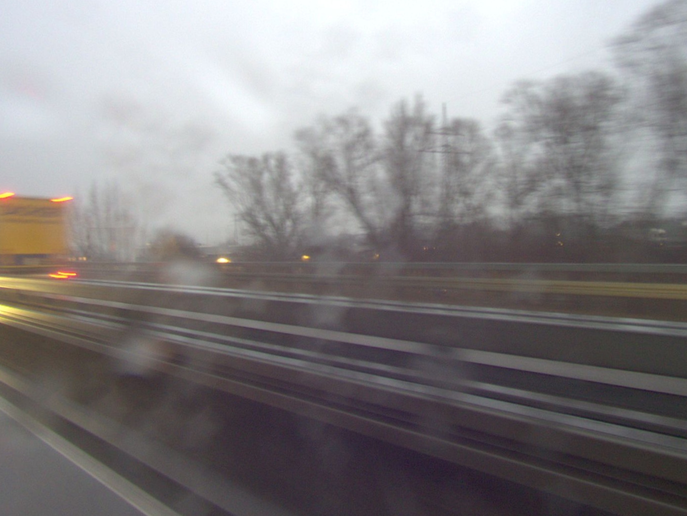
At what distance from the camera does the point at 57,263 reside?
19.4 metres

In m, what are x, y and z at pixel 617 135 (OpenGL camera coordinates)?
(16.79, 7.23, -29.83)

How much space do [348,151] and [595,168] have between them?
1649 centimetres

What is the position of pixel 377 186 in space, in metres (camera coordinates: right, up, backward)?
(2.71, 5.41, -38.69)

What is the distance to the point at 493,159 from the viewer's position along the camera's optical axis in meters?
48.3

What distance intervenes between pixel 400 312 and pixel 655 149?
83.8 ft

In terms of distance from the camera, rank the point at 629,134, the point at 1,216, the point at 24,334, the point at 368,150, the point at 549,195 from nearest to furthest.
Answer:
the point at 24,334, the point at 1,216, the point at 629,134, the point at 549,195, the point at 368,150

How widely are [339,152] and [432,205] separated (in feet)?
34.2

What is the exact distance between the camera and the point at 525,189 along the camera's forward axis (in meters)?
33.2

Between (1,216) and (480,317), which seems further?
(1,216)

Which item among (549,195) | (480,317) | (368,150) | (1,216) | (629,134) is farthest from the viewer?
(368,150)

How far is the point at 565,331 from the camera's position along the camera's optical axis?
1196 centimetres

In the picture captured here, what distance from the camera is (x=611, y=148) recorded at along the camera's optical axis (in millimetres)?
30971

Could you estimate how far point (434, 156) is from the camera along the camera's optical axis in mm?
47021

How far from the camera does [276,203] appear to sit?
2445 inches

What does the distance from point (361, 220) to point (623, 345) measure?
29648 mm

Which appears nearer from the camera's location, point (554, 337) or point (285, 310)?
point (554, 337)

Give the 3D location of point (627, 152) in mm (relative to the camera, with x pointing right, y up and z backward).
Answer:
(17839, 6431, -30677)

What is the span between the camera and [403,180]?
40.6 metres

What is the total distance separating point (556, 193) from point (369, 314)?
25.4 m

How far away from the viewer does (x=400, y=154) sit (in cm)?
4786

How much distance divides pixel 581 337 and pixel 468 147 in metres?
37.4

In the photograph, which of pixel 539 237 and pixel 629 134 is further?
pixel 629 134
